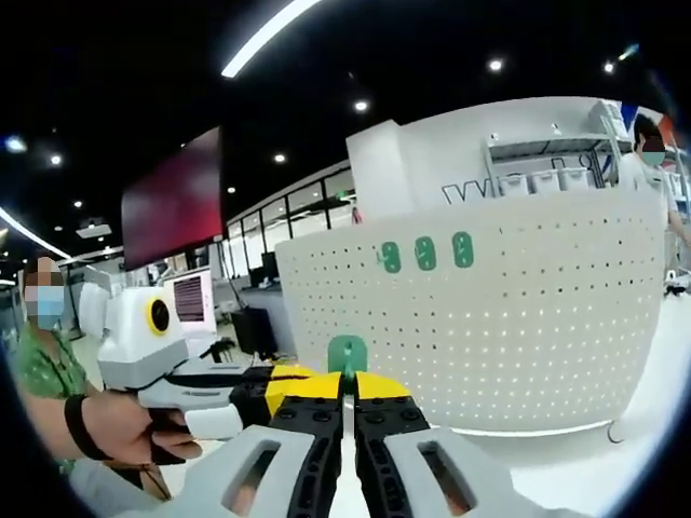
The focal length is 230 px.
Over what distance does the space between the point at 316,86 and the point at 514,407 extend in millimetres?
3147

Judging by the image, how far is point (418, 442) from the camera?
49 mm

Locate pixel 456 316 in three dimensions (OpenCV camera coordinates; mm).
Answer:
(143, 66, 278)

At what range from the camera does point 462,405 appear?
0.934 ft

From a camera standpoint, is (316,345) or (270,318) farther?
(270,318)

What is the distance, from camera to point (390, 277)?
0.327 metres

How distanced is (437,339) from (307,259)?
267 mm

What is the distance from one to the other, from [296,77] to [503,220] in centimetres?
279.5

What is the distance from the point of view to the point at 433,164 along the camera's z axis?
7.948 feet

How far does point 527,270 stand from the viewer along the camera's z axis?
21.3 cm

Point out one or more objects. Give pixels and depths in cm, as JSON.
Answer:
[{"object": "green mounting plate", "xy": [346, 353], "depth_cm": 13.0}]

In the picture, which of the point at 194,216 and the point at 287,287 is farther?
the point at 194,216

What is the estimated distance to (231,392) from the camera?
10.6cm

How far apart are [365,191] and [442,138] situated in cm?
119.7

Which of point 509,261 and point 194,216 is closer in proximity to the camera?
point 509,261

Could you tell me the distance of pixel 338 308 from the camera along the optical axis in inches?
15.69

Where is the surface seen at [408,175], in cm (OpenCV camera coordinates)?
(70.4, -109.3, 249.9)

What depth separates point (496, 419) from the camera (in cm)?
25.0
